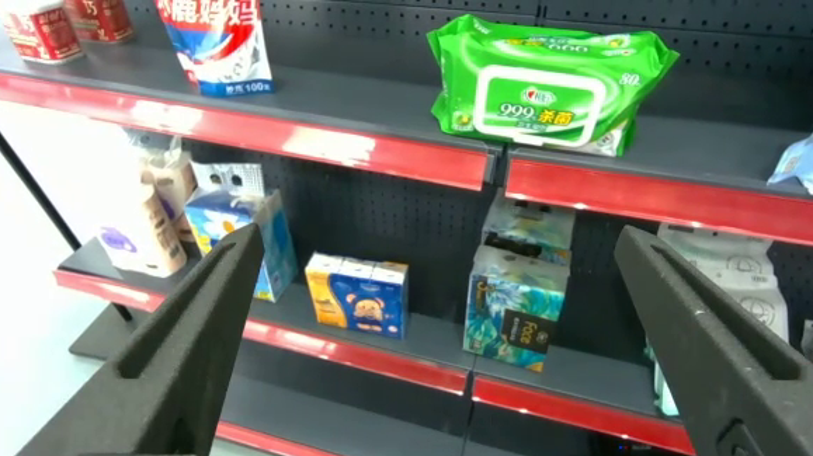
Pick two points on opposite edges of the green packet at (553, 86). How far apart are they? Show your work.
Actual size ≈ 18.6 cm
Endpoints: (443, 75), (644, 95)
Size in pixels = √((644 - 443)² + (95 - 75)²) = 202 px
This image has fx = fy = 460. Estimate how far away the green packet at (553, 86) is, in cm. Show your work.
Distance from the camera = focal length × actual size / size in pixels = 460 × 18.6 / 202 = 42.4 cm
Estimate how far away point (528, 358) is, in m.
0.72
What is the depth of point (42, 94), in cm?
60.3
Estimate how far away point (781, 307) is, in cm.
68.5
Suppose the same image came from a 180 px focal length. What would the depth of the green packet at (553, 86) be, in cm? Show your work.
Distance from the camera = focal length × actual size / size in pixels = 180 × 18.6 / 202 = 16.6 cm
